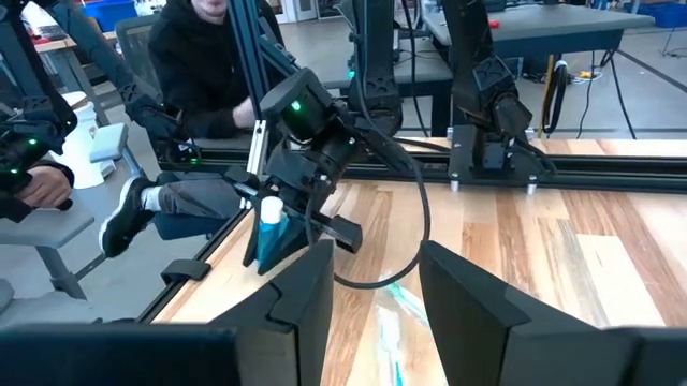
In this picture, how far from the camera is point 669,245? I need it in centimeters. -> 38.7 cm
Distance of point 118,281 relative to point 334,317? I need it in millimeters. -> 1580 mm
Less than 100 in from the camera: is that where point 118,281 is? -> yep
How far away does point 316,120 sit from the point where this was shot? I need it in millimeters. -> 407 mm
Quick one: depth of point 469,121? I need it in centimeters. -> 51.5 cm
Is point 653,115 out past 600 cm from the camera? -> nope
